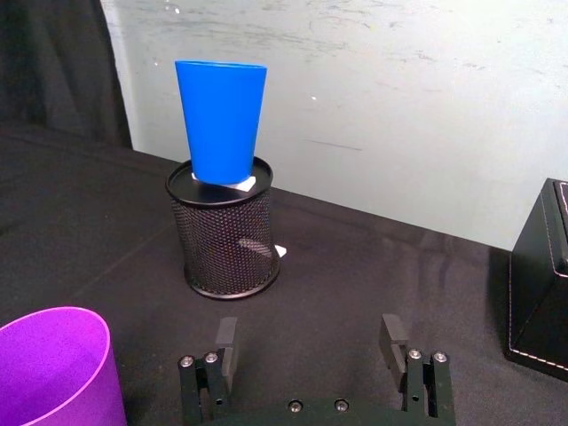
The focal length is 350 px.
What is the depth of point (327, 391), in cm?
22.8
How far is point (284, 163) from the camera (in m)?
0.80
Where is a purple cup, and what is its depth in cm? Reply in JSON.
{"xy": [58, 368], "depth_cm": 19.1}
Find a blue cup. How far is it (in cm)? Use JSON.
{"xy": [222, 92], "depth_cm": 20.8}
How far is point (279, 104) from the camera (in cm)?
73.5
